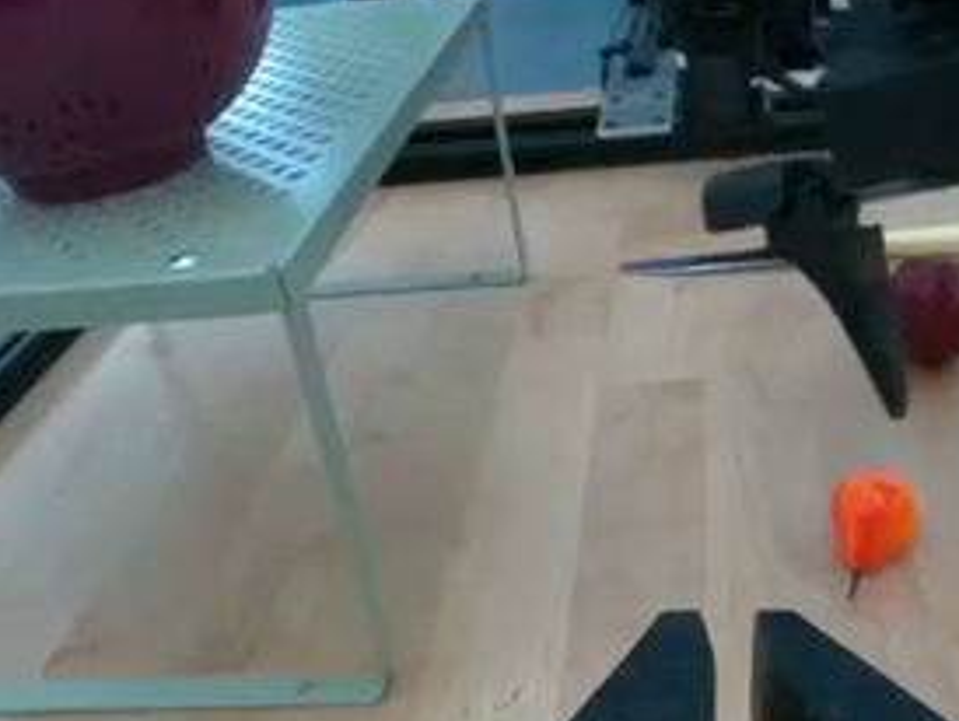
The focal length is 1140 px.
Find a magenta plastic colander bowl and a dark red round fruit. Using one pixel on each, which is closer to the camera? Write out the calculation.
Magenta plastic colander bowl: at (50, 75), depth ≈ 30.0 cm
Dark red round fruit: at (943, 302), depth ≈ 48.3 cm
Depths: 30.0 < 48.3
Closer to the camera: magenta plastic colander bowl
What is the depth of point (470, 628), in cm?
39.3
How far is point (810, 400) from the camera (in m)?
0.490
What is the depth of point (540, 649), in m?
0.381
